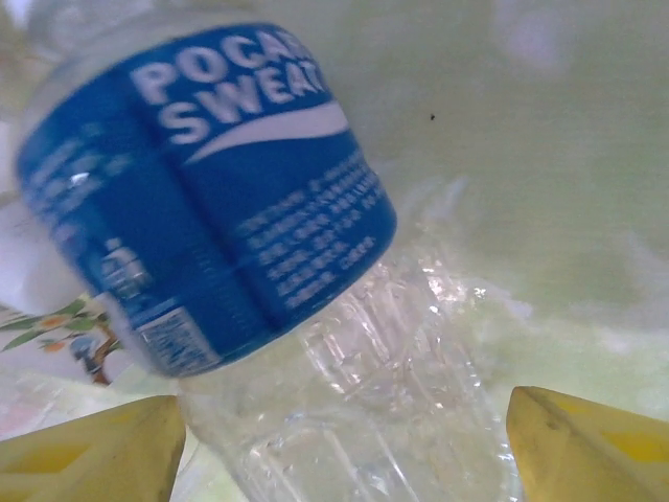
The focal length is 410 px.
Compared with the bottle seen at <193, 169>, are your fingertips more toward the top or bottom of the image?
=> The fingertips are closer to the bottom edge than the bottle seen at <193, 169>.
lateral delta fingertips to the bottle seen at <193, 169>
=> 2.3 cm left, roughly.
